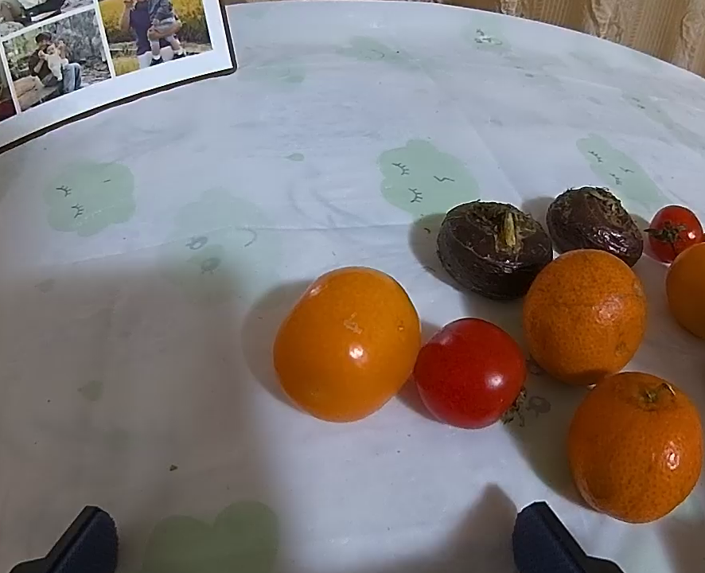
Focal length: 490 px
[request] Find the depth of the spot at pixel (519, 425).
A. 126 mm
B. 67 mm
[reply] A
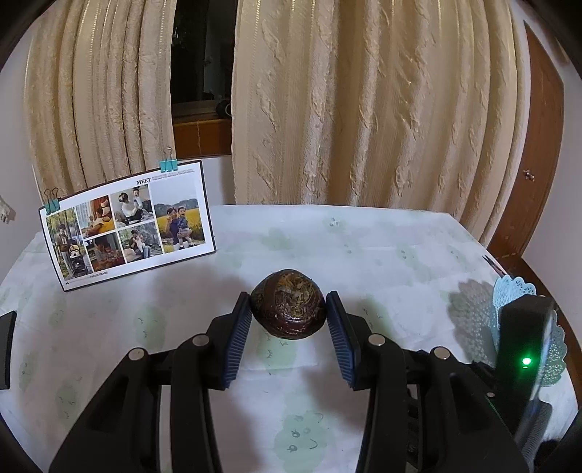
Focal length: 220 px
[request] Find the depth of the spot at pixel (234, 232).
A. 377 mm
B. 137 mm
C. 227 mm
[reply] A
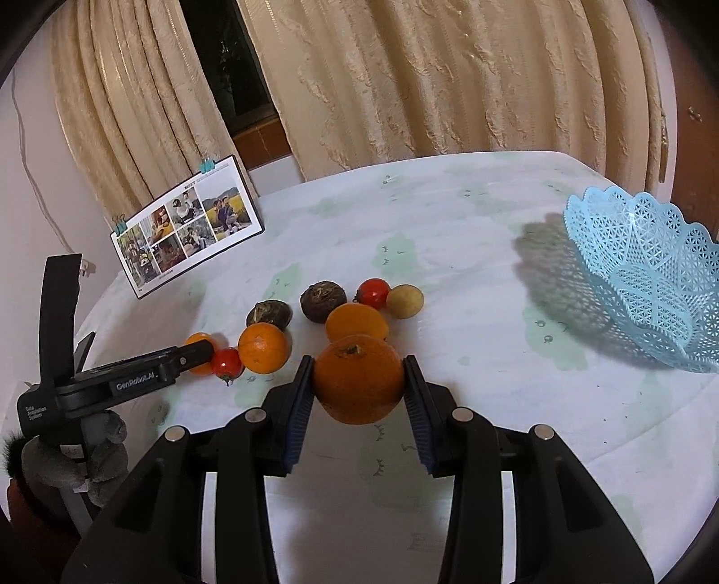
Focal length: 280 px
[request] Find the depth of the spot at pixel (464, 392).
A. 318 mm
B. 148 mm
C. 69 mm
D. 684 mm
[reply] B
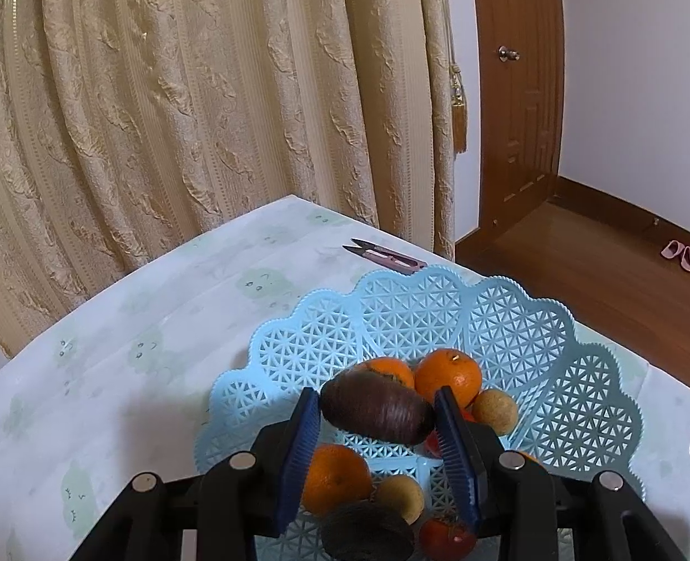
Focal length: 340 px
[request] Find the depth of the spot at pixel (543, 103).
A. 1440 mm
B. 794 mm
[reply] A
